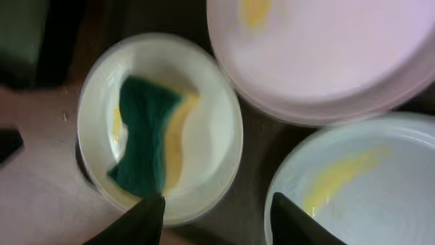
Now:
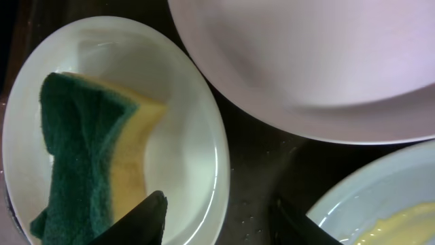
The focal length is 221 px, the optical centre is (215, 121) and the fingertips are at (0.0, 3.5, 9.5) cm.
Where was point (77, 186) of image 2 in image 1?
[143, 146]
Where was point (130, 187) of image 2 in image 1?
[175, 149]
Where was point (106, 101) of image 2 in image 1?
[167, 95]
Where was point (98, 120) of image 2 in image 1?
[161, 106]
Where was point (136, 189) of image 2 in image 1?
[177, 151]
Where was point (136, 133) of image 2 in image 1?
[181, 115]
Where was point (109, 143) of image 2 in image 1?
[167, 120]
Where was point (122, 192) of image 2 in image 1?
[171, 152]
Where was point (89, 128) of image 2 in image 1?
[154, 110]
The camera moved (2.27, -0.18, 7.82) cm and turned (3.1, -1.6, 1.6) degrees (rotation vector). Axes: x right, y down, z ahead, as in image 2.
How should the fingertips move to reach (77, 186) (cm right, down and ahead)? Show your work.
Same point in image 1: (143, 146)
Lens distortion: small
Without the rotation = (143, 146) rotated by (-3.1, 1.6, -1.6) degrees = (150, 160)
Parallax in x = 150 - 77 = 73 px
Pixels from centre = 150 - 215 = -65 px
Depth = (focal length * move right - pixels from centre * move ahead) / parallax = (221 * 2.27 - (-65) * 7.82) / 73 = (501.67 - (-508.3)) / 73 = 1009.97 / 73 = 13.8 cm
Right of the camera = (x - centre x) * depth / focal length = (77 - 215) * 13.8 / 221 = -8.6 cm
Down from the camera = (y - centre y) * depth / focal length = (186 - 121) * 13.8 / 221 = 4.1 cm
From the fingertips = (right, down, depth) - fingertips = (-8.6, 4.1, 13.8) - (0.0, 3.5, 9.5) = (-8.6, 0.6, 4.3) cm
Between the fingers? no
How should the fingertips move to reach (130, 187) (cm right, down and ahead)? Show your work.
Same point in image 1: (175, 149)
Lens distortion: small
Without the rotation = (175, 149) rotated by (-3.1, 1.6, -1.6) degrees = (182, 162)
Parallax in x = 182 - 130 = 52 px
Pixels from centre = 182 - 215 = -33 px
Depth = (focal length * move right - pixels from centre * move ahead) / parallax = (221 * 2.27 - (-33) * 7.82) / 52 = (501.67 - (-258.06)) / 52 = 759.73 / 52 = 14.6 cm
Right of the camera = (x - centre x) * depth / focal length = (130 - 215) * 14.6 / 221 = -5.6 cm
Down from the camera = (y - centre y) * depth / focal length = (187 - 121) * 14.6 / 221 = 4.4 cm
From the fingertips = (right, down, depth) - fingertips = (-5.6, 4.4, 14.6) - (0.0, 3.5, 9.5) = (-5.6, 0.9, 5.1) cm
Between the fingers? no
